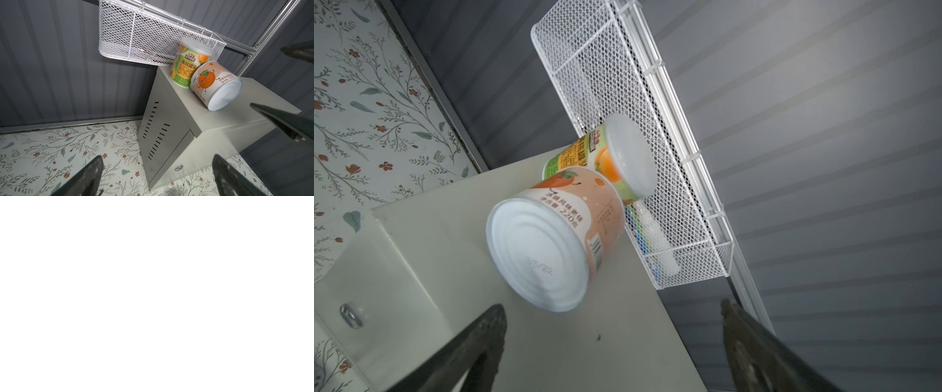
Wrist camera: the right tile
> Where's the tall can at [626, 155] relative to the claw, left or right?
From what I can see, right.
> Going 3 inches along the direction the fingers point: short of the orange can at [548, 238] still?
No.
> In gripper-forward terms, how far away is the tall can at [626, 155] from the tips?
I'd say 4.3 inches.
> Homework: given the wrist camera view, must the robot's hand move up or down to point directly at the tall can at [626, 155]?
I'd say up.
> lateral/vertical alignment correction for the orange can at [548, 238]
I'd say 1.5 inches left and 0.3 inches up.
